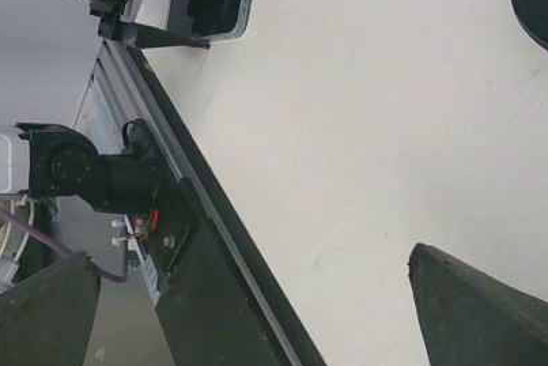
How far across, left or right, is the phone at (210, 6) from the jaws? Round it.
Roughly 2 inches left.

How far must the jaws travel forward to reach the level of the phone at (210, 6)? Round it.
Approx. 16 inches.

